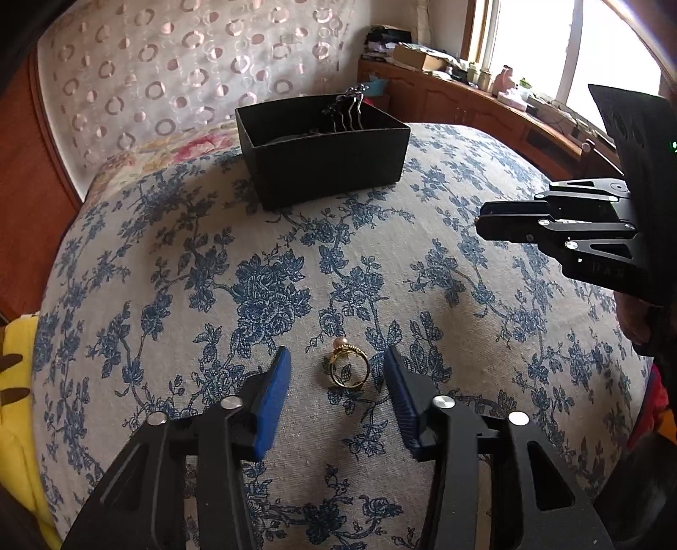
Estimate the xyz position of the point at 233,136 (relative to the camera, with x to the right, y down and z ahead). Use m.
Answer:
(-0.449, -0.652, 0.918)

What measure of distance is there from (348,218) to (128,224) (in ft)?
0.699

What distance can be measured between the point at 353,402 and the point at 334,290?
0.066 metres

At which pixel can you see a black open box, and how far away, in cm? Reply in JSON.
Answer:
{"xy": [322, 148], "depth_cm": 16.5}

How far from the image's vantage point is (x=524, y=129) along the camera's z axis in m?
0.833

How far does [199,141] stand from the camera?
91.1cm

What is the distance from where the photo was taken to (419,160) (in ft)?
0.844

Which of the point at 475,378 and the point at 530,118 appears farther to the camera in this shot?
the point at 530,118

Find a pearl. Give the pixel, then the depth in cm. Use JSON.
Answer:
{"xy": [348, 365], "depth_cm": 12.8}

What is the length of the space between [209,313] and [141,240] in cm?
11.4

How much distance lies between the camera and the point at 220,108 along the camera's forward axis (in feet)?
4.750

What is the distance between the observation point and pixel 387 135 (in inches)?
6.92

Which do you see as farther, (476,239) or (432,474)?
(476,239)

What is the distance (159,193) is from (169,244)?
0.095m

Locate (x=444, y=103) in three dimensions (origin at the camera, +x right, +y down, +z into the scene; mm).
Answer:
(638, -1109, 1175)

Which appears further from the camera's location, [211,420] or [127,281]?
[127,281]

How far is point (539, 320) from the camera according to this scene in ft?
0.481

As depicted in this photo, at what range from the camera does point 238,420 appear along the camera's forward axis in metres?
0.072

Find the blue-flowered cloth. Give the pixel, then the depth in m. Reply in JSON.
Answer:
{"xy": [262, 292], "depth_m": 0.151}

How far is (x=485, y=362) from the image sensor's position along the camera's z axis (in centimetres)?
13.0
